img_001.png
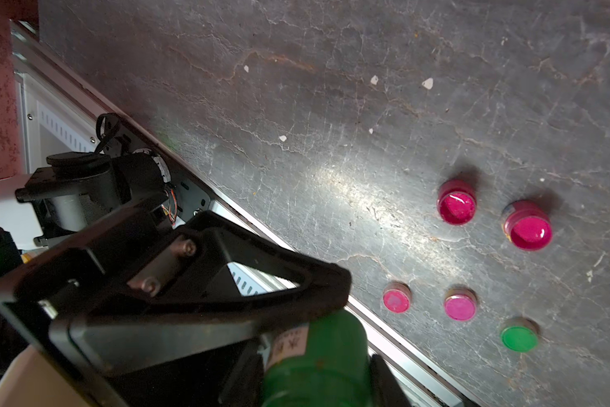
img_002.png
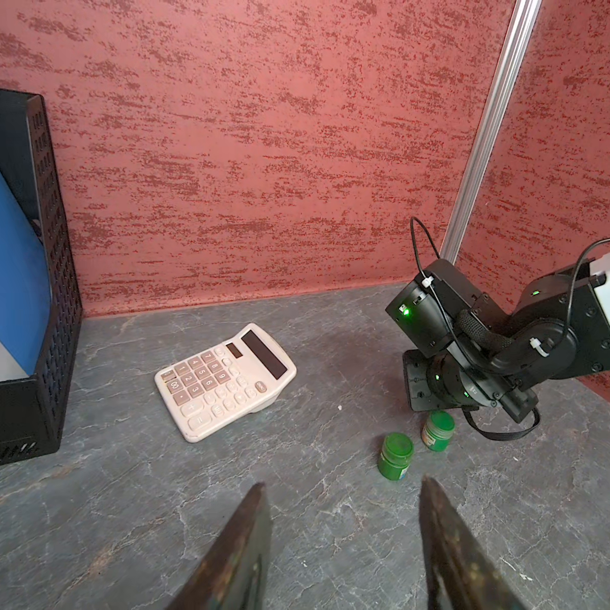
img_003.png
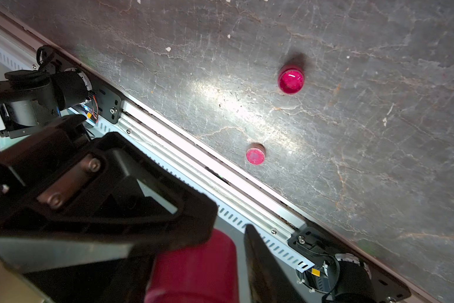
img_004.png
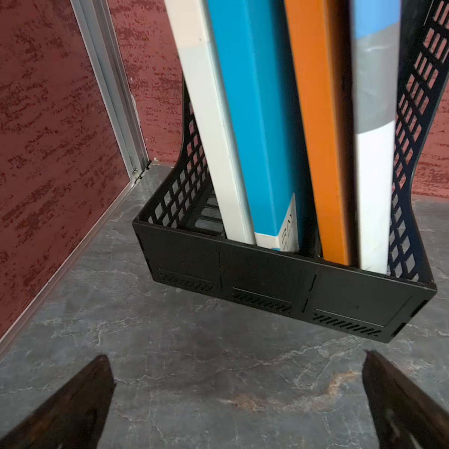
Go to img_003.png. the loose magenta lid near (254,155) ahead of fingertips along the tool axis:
22 cm
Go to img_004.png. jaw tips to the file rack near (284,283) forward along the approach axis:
12 cm
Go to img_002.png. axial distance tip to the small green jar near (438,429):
24 cm
